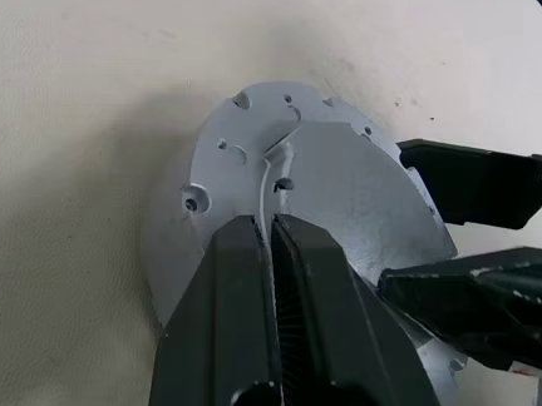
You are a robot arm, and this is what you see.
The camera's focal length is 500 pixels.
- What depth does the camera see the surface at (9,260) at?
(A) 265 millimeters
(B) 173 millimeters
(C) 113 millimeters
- C
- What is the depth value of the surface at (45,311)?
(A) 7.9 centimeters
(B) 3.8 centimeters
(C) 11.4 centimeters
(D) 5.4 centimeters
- C
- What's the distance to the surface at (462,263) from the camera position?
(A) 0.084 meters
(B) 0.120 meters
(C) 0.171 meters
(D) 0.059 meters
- B
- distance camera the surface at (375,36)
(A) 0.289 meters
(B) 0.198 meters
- A
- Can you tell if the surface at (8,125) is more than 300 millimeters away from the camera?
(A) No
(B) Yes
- A
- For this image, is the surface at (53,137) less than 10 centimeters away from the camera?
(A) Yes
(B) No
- B
